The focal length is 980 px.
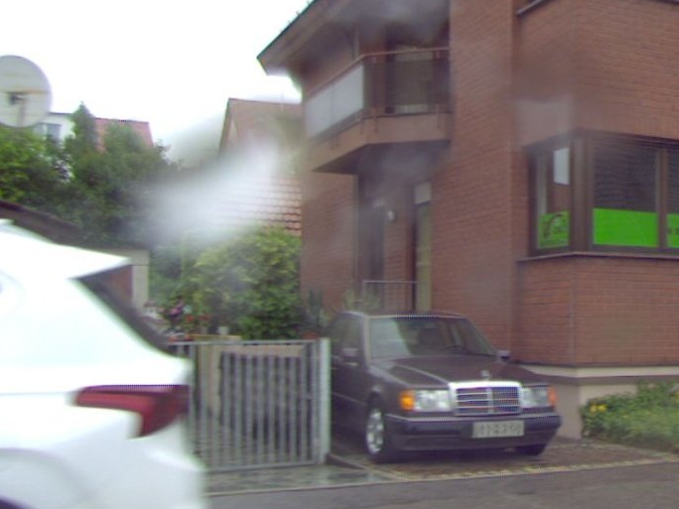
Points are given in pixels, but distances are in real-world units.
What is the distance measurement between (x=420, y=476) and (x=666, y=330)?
4431 mm

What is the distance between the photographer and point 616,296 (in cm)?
1104

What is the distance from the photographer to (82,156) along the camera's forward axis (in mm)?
23741

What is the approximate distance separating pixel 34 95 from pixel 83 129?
1565 cm

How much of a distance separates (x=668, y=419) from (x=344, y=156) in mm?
8058

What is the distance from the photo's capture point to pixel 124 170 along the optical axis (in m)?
24.1

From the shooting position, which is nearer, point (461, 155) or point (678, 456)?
point (678, 456)

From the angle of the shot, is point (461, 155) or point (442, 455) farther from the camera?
point (461, 155)

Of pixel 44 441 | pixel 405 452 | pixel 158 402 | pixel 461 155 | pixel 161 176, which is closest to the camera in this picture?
pixel 44 441

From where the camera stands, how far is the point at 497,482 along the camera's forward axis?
8438 mm

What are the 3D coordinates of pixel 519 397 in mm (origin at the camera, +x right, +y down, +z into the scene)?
(1652, 1256, 8802)

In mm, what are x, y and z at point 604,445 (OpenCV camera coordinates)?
(2885, 2012, 10298)

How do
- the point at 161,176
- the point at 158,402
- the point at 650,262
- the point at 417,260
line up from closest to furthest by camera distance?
the point at 158,402 → the point at 650,262 → the point at 417,260 → the point at 161,176

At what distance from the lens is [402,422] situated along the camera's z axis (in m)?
8.60

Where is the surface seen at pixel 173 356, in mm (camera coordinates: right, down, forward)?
(-593, 365, 3756)

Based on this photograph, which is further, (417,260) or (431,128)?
(417,260)

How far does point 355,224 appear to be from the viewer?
17.9 meters

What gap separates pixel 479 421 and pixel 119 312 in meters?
5.70

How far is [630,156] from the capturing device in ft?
51.4

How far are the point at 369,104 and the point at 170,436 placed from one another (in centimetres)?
1163

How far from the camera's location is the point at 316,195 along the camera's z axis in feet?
66.6

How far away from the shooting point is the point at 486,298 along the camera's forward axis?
12766 millimetres

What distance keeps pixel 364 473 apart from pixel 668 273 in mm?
4622
